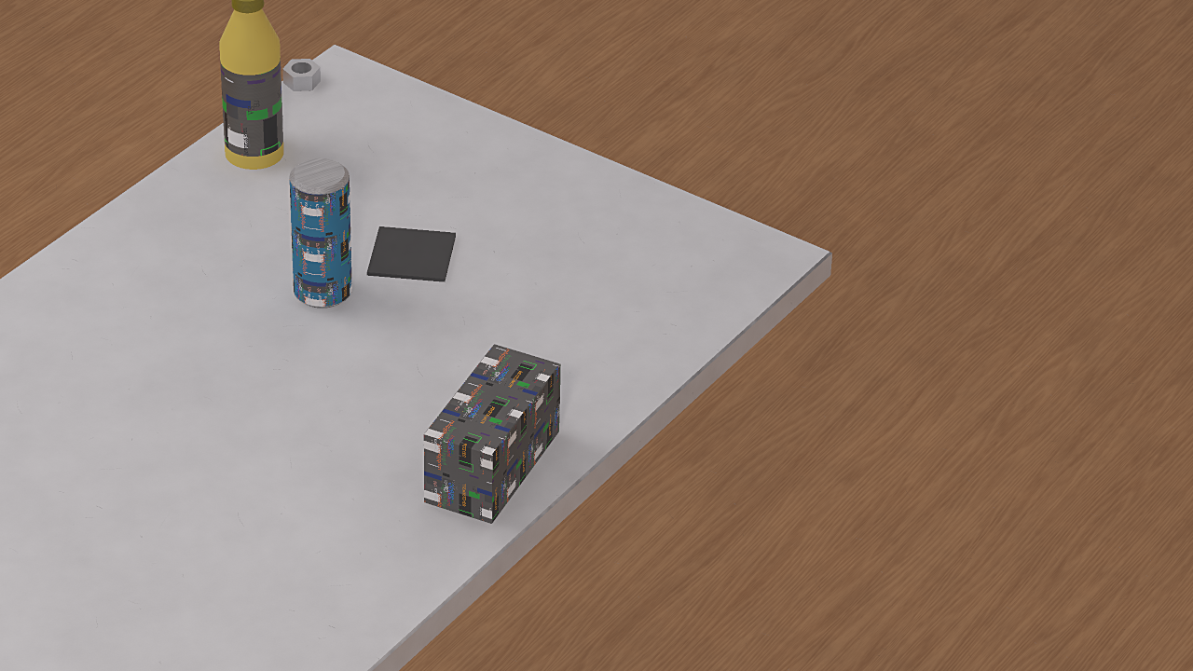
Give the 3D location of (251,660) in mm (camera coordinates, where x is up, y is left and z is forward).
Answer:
(-259, 275, 2702)

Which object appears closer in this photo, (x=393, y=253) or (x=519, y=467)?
(x=519, y=467)

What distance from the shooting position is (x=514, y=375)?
2876 millimetres

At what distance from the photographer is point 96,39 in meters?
4.83

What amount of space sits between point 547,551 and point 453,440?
3.914 feet

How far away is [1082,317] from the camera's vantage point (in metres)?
4.37

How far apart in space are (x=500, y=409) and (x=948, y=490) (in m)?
1.36

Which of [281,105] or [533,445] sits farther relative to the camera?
[281,105]

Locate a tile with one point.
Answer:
(411, 253)

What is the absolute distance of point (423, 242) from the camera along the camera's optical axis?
123.77 inches

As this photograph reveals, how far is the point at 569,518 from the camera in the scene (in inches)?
158.74

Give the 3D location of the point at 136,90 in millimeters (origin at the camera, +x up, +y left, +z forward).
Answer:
(341, 641, 4726)

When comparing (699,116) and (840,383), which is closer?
(840,383)

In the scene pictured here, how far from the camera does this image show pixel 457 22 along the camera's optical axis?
4885 millimetres

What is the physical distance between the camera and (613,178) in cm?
324.0

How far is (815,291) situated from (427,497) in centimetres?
161.7

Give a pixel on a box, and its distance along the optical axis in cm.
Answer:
(491,433), 281.3 cm

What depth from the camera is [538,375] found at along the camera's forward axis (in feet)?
9.44

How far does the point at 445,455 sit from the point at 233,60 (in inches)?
21.35
